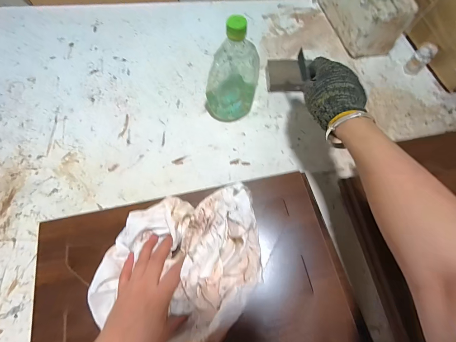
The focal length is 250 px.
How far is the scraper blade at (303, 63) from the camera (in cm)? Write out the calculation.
Edges: (300, 49), (308, 80)
Physical span ≈ 5.6 cm
Span in pixels = √((308 − 300)² + (80 − 49)²) = 32 px
Distance from the camera = focal length × physical span ÷ span in pixels = 250 × 5.6 ÷ 32 = 43.8 cm
